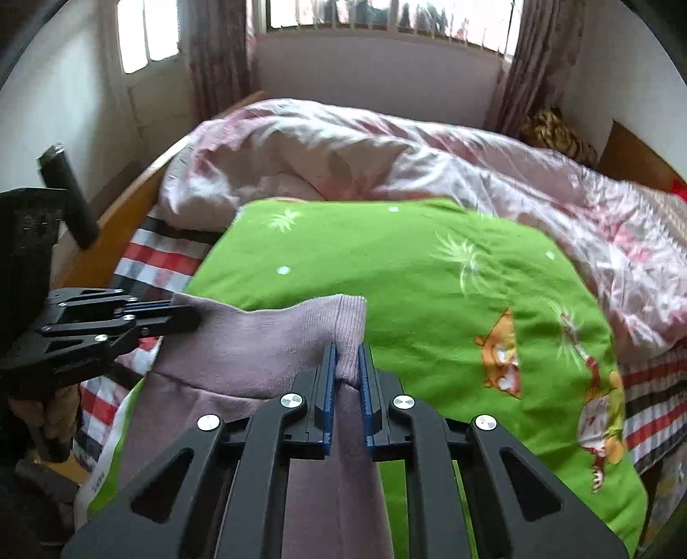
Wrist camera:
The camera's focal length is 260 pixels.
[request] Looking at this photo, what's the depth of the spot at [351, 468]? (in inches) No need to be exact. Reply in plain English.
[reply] In camera coordinates, the spot at [351, 468] has a depth of 4 inches.
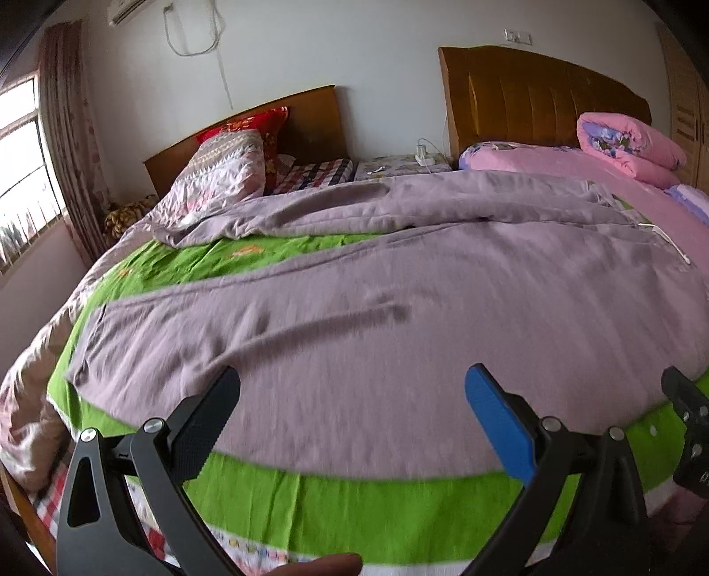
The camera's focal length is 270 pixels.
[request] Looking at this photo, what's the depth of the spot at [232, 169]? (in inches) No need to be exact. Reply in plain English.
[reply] In camera coordinates, the spot at [232, 169] has a depth of 42 inches.
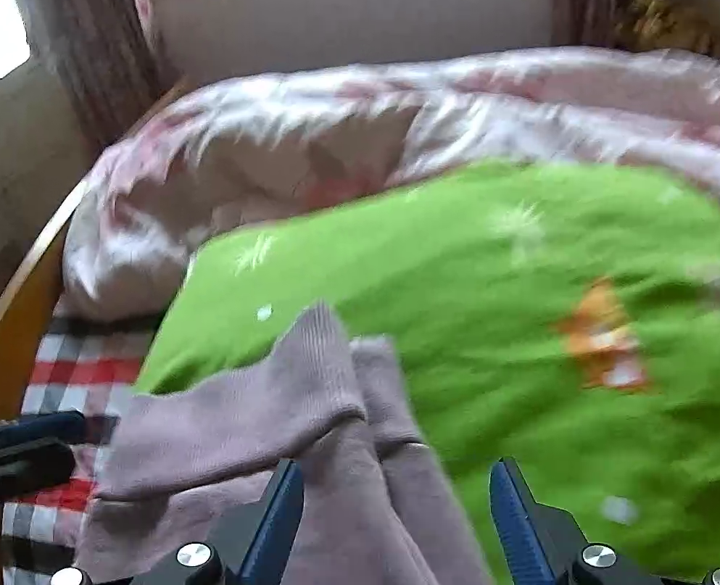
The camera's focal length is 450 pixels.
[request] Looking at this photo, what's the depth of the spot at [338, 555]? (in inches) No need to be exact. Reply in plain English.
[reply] In camera coordinates, the spot at [338, 555] has a depth of 5 inches.
